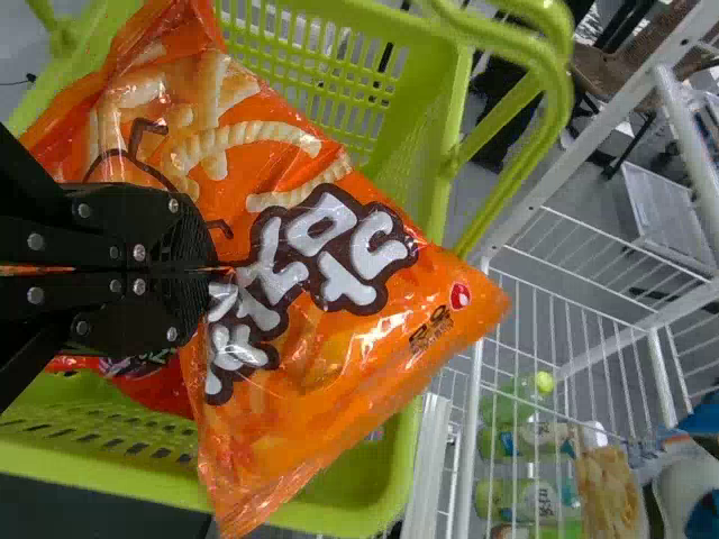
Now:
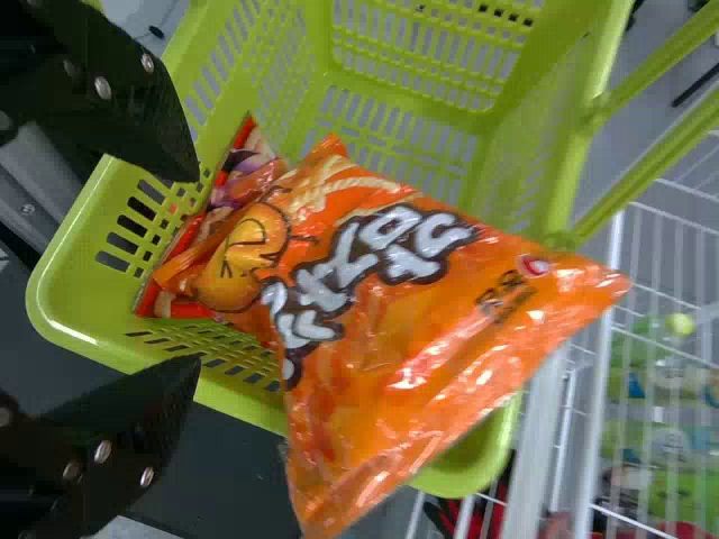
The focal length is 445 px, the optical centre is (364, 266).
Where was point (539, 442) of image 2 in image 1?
[425, 509]
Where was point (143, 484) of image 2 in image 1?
on the gripper
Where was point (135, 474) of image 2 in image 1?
on the gripper
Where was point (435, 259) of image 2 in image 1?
moved
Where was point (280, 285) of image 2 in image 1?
moved
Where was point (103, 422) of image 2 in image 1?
on the gripper
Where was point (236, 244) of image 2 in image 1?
moved
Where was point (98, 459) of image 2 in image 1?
on the gripper
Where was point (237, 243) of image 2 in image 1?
moved
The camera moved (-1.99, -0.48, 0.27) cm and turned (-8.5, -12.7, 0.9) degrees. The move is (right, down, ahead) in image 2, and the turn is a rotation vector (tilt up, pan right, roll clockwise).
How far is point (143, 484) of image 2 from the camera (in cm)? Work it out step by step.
In image 1: it moves with the camera, so can't triangulate
Depth ≈ 12.8 cm
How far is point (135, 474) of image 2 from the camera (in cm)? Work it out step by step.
In image 1: it moves with the camera, so can't triangulate
Depth ≈ 12.4 cm
